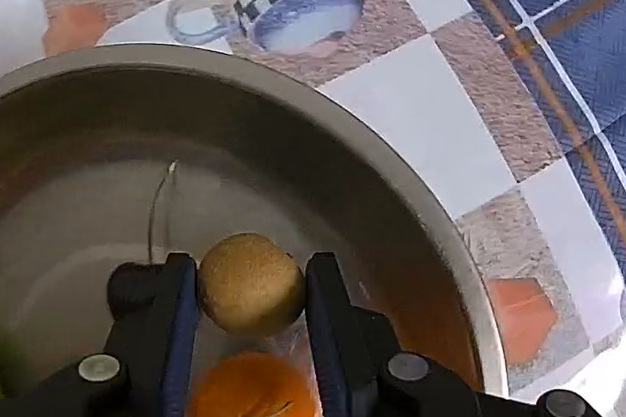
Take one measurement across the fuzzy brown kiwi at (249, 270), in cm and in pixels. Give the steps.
Real span ≈ 2.4 cm
Edge pixels: (247, 233), (255, 337)
Span in pixels = √((255 − 247)² + (337 − 233)²) = 104 px
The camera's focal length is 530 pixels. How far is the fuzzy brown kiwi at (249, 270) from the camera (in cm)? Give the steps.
Distance from the camera = focal length × real span ÷ span in pixels = 530 × 2.4 ÷ 104 = 12.2 cm
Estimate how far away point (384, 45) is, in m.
0.179
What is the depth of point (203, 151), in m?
0.175
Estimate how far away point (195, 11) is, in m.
0.199
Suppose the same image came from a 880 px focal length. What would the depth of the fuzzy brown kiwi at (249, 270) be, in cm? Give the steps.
Distance from the camera = focal length × real span ÷ span in pixels = 880 × 2.4 ÷ 104 = 20.3 cm
